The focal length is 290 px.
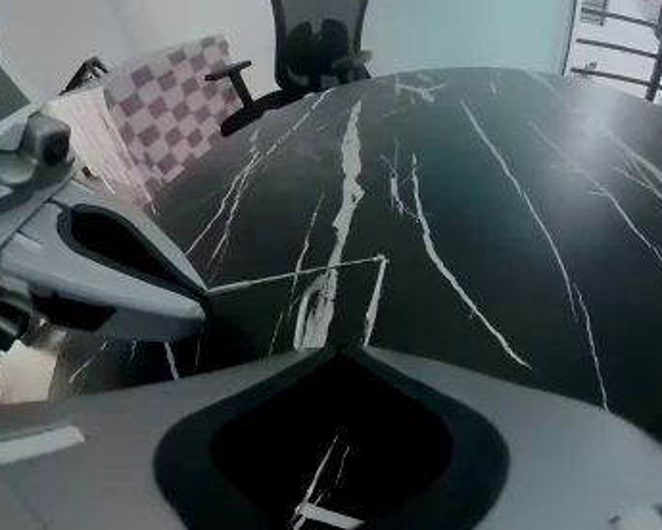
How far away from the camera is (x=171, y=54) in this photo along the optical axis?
860 millimetres

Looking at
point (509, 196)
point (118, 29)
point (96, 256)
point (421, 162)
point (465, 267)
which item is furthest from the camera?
point (118, 29)

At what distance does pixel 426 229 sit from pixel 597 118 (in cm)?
30.2

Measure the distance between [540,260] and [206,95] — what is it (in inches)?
53.76

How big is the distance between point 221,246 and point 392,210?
5.60 inches

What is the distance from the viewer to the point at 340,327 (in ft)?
0.57

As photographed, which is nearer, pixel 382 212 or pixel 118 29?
pixel 382 212

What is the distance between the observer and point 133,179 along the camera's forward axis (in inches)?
38.63

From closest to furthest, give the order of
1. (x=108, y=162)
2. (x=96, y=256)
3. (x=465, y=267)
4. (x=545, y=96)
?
(x=96, y=256)
(x=465, y=267)
(x=545, y=96)
(x=108, y=162)

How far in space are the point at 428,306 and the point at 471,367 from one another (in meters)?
0.04

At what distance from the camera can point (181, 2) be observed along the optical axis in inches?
51.88

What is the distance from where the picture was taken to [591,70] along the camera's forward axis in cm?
105.8

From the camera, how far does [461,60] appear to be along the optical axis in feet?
3.66

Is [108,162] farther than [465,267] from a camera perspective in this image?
Yes

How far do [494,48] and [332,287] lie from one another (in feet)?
5.03

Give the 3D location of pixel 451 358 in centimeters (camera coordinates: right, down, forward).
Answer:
(6.4, 5.2, 14.9)

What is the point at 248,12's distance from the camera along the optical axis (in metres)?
1.27

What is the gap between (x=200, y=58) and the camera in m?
0.97

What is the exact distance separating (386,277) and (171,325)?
127mm

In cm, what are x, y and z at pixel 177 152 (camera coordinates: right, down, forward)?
(-64.9, -44.5, 106.4)

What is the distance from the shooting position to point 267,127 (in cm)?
35.6

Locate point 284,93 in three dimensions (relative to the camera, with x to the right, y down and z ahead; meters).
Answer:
(-0.233, -0.821, 1.224)

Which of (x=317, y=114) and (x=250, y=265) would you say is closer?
(x=250, y=265)
